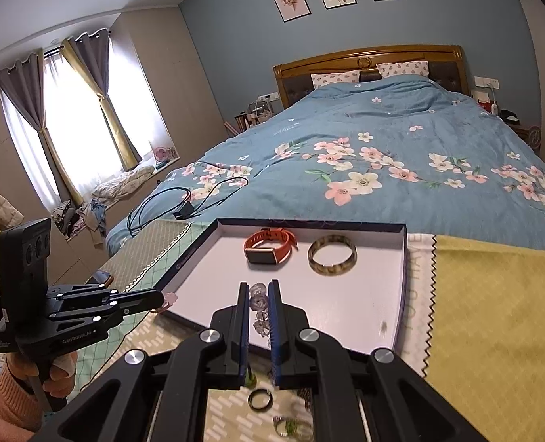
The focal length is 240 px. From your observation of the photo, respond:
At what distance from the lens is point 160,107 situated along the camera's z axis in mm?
2153

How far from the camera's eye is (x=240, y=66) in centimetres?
231.7

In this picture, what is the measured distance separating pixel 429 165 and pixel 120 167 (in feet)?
8.932

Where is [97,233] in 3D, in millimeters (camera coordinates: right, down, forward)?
(-1531, 94, 1734)

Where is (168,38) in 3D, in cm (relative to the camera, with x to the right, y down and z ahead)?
(-115.0, -214.0, 202.6)

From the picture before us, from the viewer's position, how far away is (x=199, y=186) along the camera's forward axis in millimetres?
962

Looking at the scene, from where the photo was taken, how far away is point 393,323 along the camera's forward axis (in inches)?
7.97

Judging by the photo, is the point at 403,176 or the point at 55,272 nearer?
the point at 403,176

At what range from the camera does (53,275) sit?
135.4 centimetres

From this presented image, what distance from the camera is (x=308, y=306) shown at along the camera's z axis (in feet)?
0.828

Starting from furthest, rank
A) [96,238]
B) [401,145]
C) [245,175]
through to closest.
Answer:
[96,238] > [245,175] > [401,145]

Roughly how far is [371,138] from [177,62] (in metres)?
2.506

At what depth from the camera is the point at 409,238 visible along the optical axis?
0.925ft

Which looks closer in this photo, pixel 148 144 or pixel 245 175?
pixel 245 175

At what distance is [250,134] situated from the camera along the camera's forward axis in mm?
1419

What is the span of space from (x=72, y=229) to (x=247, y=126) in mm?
1997

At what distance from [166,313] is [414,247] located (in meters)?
0.327
